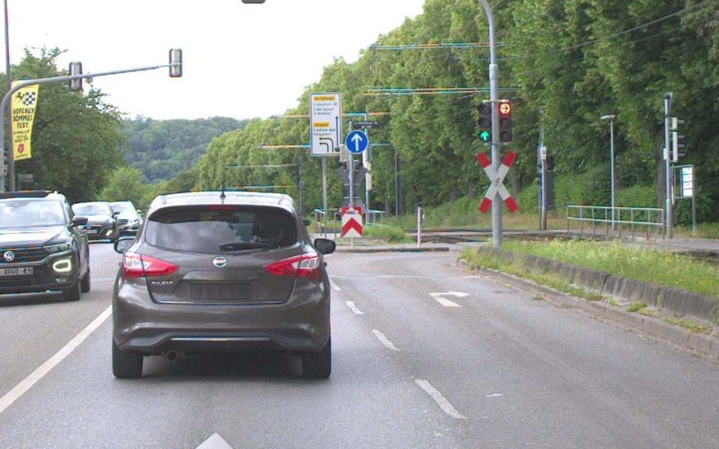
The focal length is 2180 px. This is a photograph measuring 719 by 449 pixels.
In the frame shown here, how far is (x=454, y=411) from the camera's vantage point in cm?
1487

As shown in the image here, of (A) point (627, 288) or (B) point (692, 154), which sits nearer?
(A) point (627, 288)

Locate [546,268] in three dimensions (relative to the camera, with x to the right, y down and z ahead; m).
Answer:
(3.05, 0.71, 35.72)

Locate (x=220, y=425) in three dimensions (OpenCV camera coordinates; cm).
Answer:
(-90, 128, 1395)

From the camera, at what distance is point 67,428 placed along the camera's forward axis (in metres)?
13.9

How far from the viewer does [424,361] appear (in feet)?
63.7

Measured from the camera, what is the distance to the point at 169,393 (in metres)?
16.6

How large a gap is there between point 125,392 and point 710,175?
178 ft

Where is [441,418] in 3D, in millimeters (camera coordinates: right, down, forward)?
(544, 1283, 14511)

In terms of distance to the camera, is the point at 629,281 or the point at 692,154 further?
the point at 692,154

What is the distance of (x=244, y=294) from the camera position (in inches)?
652

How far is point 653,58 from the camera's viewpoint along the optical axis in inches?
2888

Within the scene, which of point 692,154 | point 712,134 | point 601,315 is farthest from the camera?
point 712,134

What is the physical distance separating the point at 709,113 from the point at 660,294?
45.4 meters

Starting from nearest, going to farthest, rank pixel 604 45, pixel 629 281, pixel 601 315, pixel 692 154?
pixel 601 315, pixel 629 281, pixel 692 154, pixel 604 45

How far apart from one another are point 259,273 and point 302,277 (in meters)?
0.35

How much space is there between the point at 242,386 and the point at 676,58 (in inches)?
2258

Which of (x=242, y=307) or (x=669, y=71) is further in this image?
(x=669, y=71)

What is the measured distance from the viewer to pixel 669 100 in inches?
2830

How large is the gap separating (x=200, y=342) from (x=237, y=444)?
144 inches

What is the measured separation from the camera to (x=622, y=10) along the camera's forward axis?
70695mm

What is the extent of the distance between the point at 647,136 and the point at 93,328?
55699 millimetres

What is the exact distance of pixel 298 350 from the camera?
1657 centimetres
